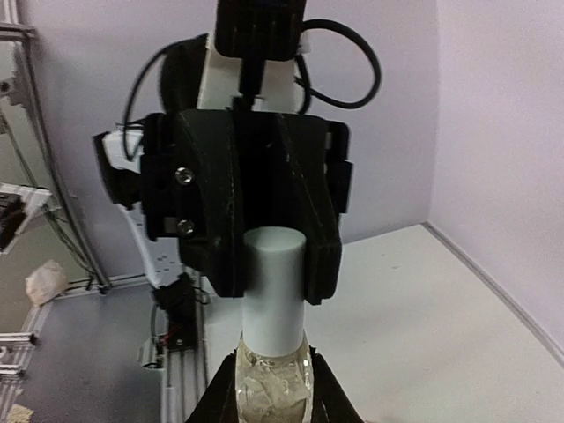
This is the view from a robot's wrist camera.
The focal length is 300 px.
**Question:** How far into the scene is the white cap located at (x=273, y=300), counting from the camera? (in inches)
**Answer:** 2.7 inches

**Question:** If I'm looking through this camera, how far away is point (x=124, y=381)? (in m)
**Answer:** 0.549 meters

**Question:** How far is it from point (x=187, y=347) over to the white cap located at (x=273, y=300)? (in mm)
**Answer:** 628 millimeters

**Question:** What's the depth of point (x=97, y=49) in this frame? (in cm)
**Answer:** 55.2 centimeters

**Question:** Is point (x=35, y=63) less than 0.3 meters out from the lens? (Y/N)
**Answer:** N

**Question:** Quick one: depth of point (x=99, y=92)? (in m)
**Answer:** 0.599 meters

